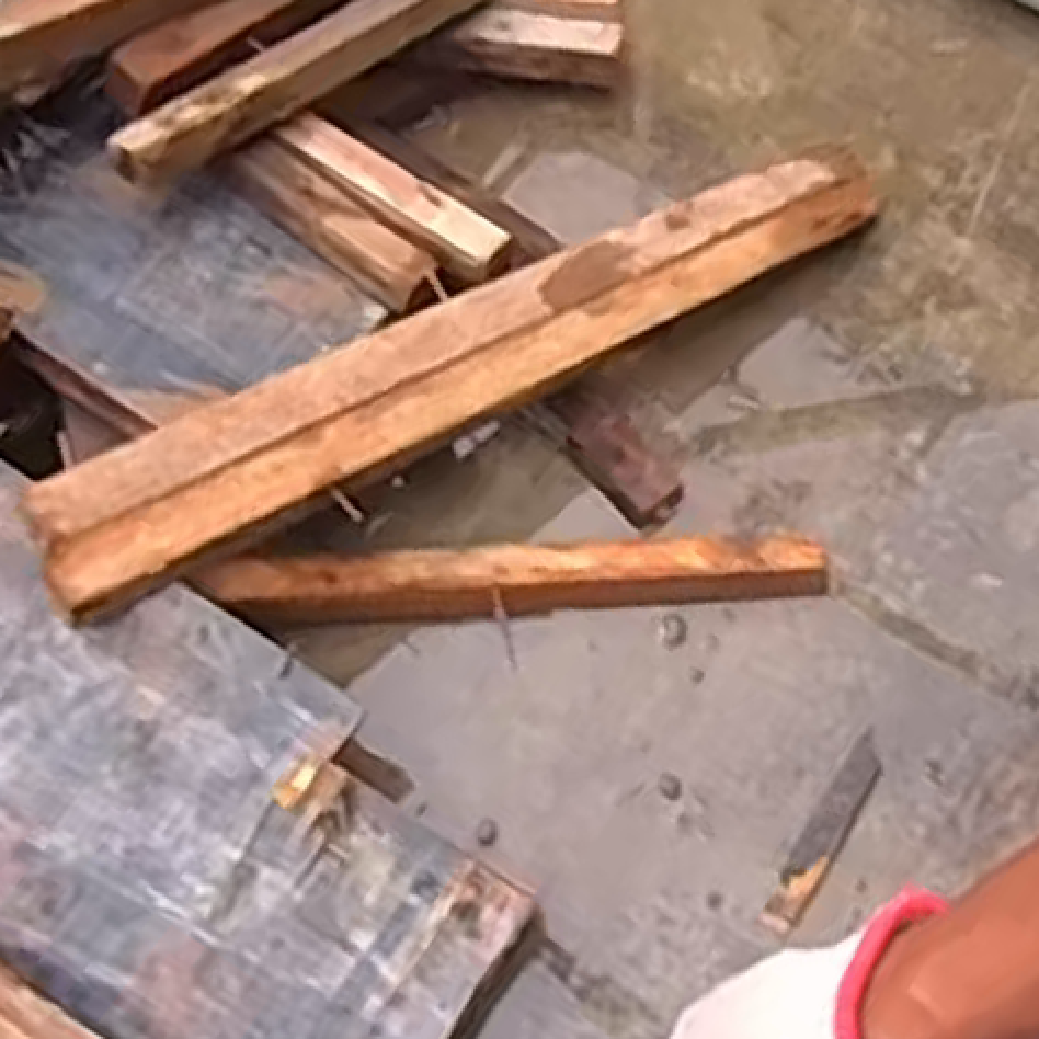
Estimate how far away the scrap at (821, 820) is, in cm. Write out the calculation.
Edge pixels: (875, 743), (769, 928)
Physical size ~ 19.1 cm
Apparent size = sqrt((875 - 769)**2 + (928 - 743)**2) = 213 px
Focal length ~ 1470 px
Distance from the camera = focal length * physical size / apparent size = 1470 * 19.1 / 213 = 131.8 cm
